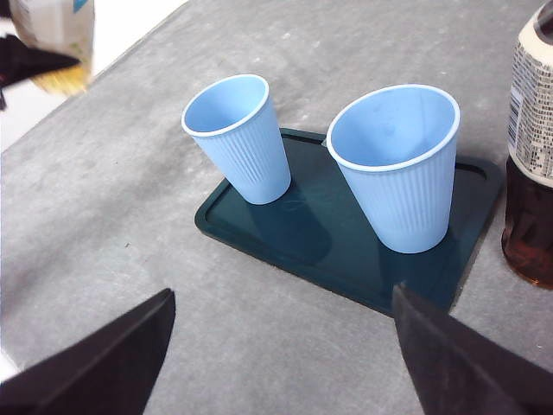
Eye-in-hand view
Laterally, the tray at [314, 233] lies away from the gripper tips by 3 centimetres to the right.
For the fingertips to be even with the tray, the arm must advance 22 centimetres.
Pointing the fingers straight at the blue cup at [392, 140] calls for a shift of 8 centimetres to the right and 1 centimetre up.
Relative to the end effector, the bottle at [527, 239] falls on the right.
Projected onto the approach axis, the distance from the fingertips to the blue cup at [392, 140] comes to 19 centimetres.
